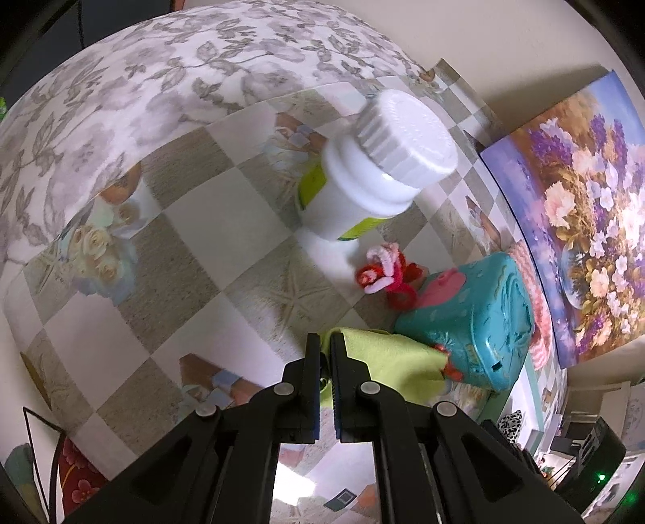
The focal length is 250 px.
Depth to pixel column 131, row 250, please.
12.1cm
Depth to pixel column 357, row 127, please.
9.4cm
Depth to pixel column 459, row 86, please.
29.2cm
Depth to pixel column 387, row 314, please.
18.6cm
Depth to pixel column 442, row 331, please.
13.7cm
